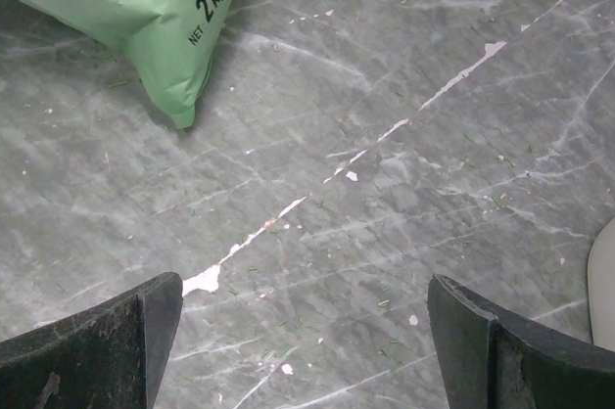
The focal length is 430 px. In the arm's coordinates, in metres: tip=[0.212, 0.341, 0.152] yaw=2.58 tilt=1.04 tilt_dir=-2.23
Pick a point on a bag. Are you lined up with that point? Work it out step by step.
Bag: pixel (164, 31)
Spot straight below the gripper: (277, 293)
Gap right in the image ~ -0.072 m
Gap up in the image ~ 0.147 m
Image right, in the arm's axes = (cos(yaw), sin(yaw)) = (cos(2.58), sin(2.58)) = (-0.846, 0.533)
Image up, in the arm's axes = (-sin(yaw), cos(yaw)) = (-0.533, -0.846)
Move = gap right * image right + gap up * image up = -0.072 * (-0.846, 0.533) + 0.147 * (-0.533, -0.846) = (-0.017, -0.163) m
Goal = tip + move = (0.212, 0.341) + (-0.017, -0.163) = (0.195, 0.178) m
Distance to move = sqrt((-0.017)**2 + (-0.163)**2) = 0.164 m
Lined up (within 0.02 m)? 0.164 >= 0.02, so no
